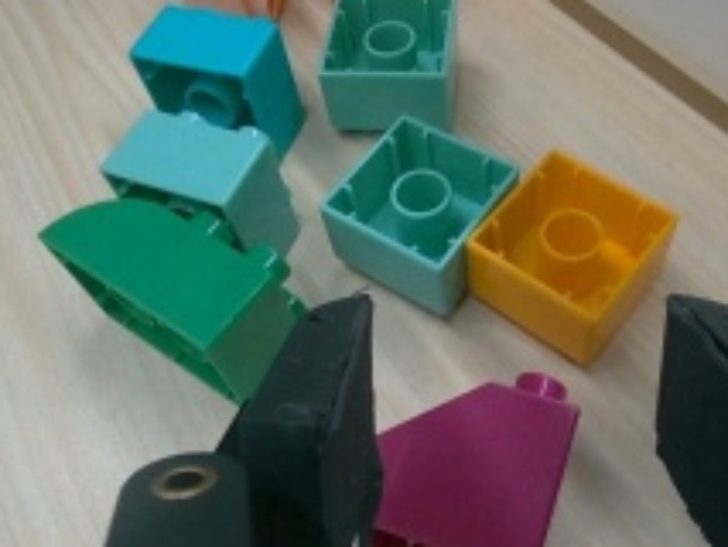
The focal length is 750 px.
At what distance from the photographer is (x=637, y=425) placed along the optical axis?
14.5cm

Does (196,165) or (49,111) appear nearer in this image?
(196,165)

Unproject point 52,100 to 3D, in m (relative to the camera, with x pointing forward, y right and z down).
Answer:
(0.228, -0.089, -0.050)

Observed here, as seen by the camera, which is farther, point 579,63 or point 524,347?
point 579,63

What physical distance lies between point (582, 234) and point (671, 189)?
1.59 inches

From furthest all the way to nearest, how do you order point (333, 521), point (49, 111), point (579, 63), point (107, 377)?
point (49, 111)
point (579, 63)
point (107, 377)
point (333, 521)

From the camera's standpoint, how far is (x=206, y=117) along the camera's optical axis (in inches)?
7.67

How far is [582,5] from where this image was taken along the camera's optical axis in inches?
8.63

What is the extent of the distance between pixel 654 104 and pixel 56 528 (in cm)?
17.4

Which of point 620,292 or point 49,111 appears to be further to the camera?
point 49,111

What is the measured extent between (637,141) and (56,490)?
0.158 meters

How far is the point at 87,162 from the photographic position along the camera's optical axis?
212 mm

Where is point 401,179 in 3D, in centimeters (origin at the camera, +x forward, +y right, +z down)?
(16.3, 0.9, -2.0)

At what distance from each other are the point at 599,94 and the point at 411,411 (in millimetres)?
104

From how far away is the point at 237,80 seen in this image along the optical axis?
0.178 m

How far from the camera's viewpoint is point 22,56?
0.794 feet

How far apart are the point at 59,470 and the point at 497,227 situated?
0.342 ft

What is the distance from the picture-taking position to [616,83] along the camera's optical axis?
199 mm

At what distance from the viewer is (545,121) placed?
196 mm

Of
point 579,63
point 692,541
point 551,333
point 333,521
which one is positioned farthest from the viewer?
point 579,63

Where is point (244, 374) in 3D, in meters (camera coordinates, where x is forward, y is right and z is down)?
(0.150, -0.023, 0.020)

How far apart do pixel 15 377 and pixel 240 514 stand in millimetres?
130

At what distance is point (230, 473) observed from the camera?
0.070 meters
